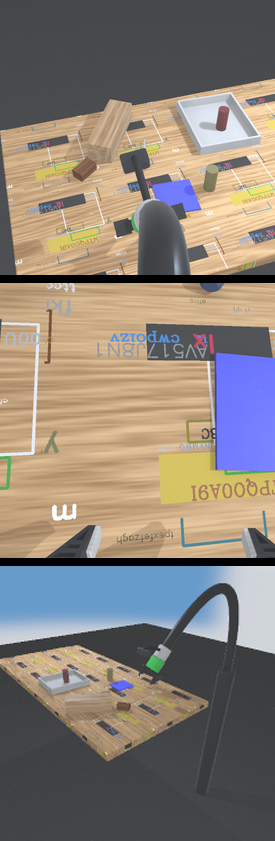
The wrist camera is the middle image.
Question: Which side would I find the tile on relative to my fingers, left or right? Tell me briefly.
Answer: Hmm, right.

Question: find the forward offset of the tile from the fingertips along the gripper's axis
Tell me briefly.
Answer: 0.078 metres along the approach axis.

